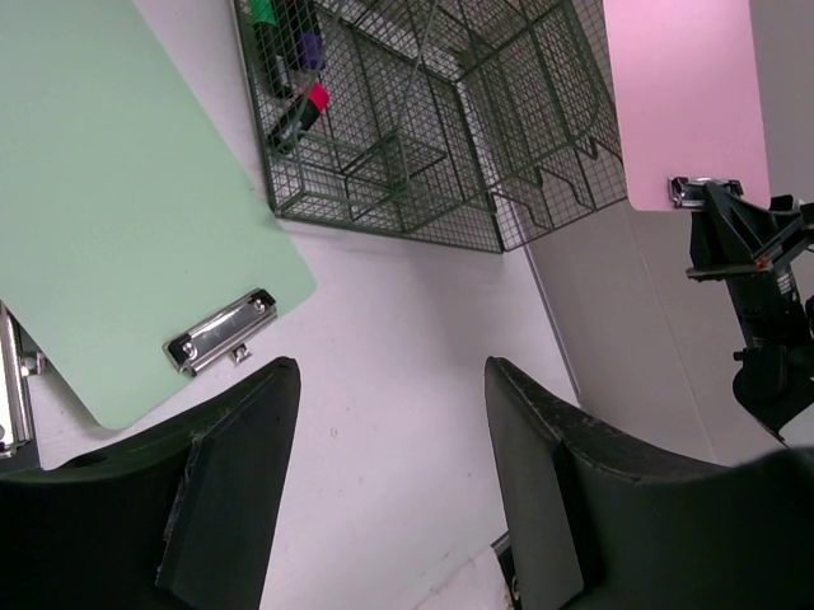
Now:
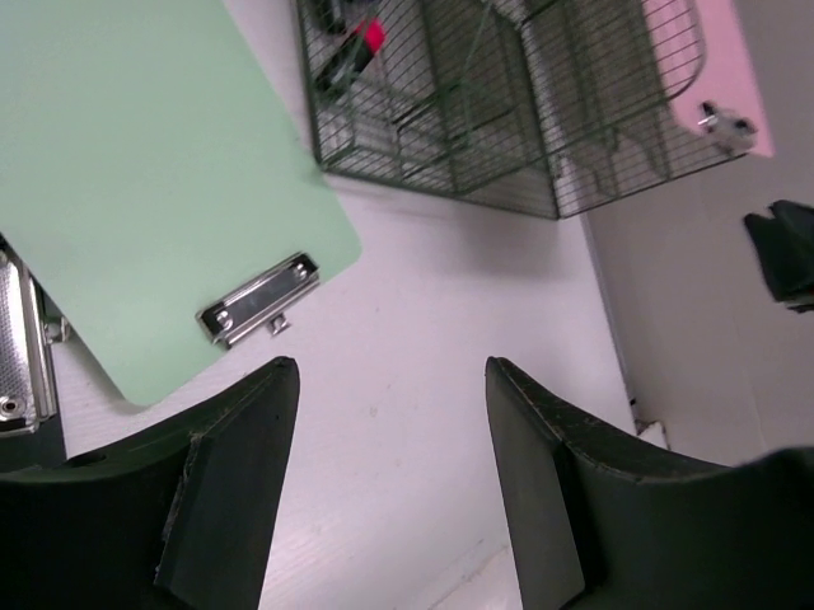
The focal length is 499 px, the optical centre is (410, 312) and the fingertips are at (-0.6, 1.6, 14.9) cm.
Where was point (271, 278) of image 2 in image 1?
[233, 313]
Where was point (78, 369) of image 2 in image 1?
[52, 399]
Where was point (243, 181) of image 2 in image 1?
[203, 227]
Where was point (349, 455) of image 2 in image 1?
[312, 474]
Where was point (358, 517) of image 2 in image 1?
[323, 534]
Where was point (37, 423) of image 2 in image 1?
[14, 448]
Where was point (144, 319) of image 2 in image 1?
[115, 351]
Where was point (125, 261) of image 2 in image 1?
[97, 299]
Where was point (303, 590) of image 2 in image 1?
[273, 604]
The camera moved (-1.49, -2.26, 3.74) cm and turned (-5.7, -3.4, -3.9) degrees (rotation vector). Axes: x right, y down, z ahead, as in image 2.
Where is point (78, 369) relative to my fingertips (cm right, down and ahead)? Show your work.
Match in image 1: (52, 399)
Lens distortion: small
Corrected for the turn = (52, 399) rotated by (5.7, 3.4, 3.9) degrees = (95, 324)
Disparity in y = 324 - 369 = -45 px
Pixels from centre = 324 - 312 = 12 px
Depth = (focal length · move down - pixels from centre · move ahead) / disparity = (499 · (-2.26) - 12 · 3.74) / (-45) = (-1127.74 - 44.88) / (-45) = -1172.62 / (-45) = 26.1 cm
Right of the camera ≈ -17.6 cm
Down from the camera ≈ 3.0 cm
From the fingertips = (right, down, depth) - fingertips = (-17.6, 3.0, 26.1) - (-0.6, 1.6, 14.9) = (-17.0, 1.4, 11.2) cm
Between the fingers? no
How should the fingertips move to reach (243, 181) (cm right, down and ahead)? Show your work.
Match in image 1: (203, 227)
Lens distortion: small
Corrected for the turn = (203, 227) rotated by (5.7, 3.4, 3.9) degrees = (240, 164)
Disparity in y = 164 - 181 = -17 px
Pixels from centre = 164 - 312 = -148 px
Depth = (focal length · move down - pixels from centre · move ahead) / disparity = (499 · (-2.26) - (-148) · 3.74) / (-17) = (-1127.74 - (-553.52)) / (-17) = -574.22 / (-17) = 33.8 cm
Right of the camera = (x - centre x) · depth / focal length = (243 - 410) · 33.8 / 499 = -11.3 cm
Down from the camera = (y - centre y) · depth / focal length = (181 - 312) · 33.8 / 499 = -8.9 cm
From the fingertips = (right, down, depth) - fingertips = (-11.3, -8.9, 33.8) - (-0.6, 1.6, 14.9) = (-10.7, -10.5, 18.9) cm
Between the fingers? no
